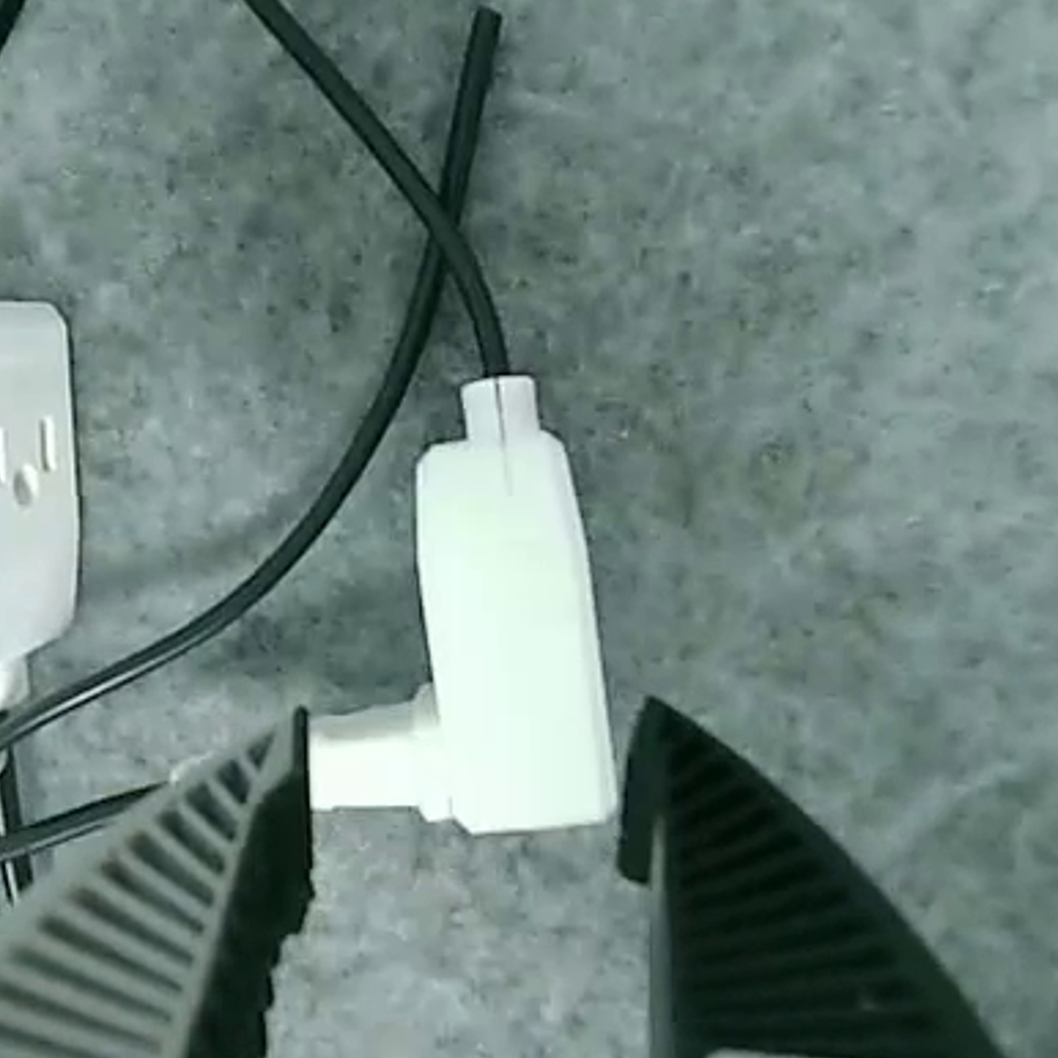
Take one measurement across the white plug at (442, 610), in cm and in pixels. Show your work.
Physical span ≈ 4.8 cm
Edge pixels: (423, 455), (470, 830)
Span in pixels = √((470 - 423)² + (830 - 455)²) = 378 px
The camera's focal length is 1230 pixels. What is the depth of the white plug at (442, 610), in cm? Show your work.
Distance = focal length × physical span / span in pixels = 1230 × 4.8 / 378 = 15.6 cm
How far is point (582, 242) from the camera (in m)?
0.17
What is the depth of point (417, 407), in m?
0.18
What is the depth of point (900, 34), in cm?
16.2
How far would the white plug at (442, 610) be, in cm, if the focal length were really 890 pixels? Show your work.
Distance = focal length × physical span / span in pixels = 890 × 4.8 / 378 = 11.3 cm
